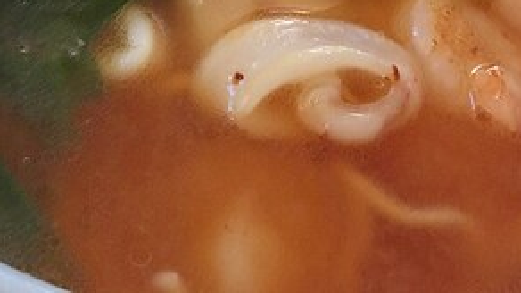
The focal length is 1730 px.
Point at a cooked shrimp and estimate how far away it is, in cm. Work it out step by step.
Pixel: (309, 79)
Edges: (197, 70), (418, 86)
Size in the image = sqrt((418 - 197)^2 + (86 - 70)^2) = 222 px
Actual size ≈ 3.9 cm
Distance from the camera = focal length * actual size / size in the image = 1730 * 3.9 / 222 = 30.4 cm
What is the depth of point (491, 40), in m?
0.32
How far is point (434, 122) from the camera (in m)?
0.31
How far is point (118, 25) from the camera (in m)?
0.30
